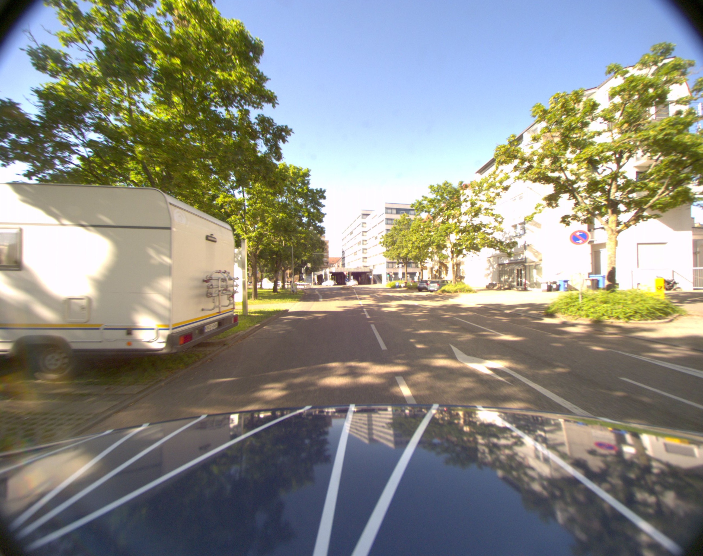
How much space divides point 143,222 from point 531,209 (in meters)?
29.3

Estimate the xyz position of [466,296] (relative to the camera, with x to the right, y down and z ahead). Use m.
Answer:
(9.70, 1.38, 21.08)

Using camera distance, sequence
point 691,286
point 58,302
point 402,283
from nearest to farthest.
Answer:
point 58,302 → point 691,286 → point 402,283

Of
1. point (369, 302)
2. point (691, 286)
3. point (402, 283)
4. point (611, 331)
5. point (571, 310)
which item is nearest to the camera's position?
point (611, 331)

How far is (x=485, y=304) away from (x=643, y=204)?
8116mm

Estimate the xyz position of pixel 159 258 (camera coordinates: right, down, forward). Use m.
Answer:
(-2.82, -0.32, 3.60)

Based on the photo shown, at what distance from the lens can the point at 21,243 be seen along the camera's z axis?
3495mm

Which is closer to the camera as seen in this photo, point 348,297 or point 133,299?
point 133,299

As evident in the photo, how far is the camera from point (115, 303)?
11.8 feet

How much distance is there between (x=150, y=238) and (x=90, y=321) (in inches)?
58.3

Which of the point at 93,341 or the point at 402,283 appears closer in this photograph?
the point at 93,341

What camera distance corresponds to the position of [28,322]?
139 inches

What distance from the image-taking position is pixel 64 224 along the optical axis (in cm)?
351

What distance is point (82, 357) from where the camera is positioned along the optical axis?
3568mm

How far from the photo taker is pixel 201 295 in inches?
181

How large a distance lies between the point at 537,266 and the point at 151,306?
28047 millimetres

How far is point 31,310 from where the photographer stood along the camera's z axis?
3.53 m

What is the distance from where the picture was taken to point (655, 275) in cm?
1997

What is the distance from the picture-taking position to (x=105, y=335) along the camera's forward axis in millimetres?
3591

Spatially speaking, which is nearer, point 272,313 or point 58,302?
point 58,302

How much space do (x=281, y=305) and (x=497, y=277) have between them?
82.8 ft

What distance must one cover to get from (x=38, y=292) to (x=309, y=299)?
1850 cm

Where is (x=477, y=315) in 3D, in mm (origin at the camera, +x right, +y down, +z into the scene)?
(5794, 1597, 11500)
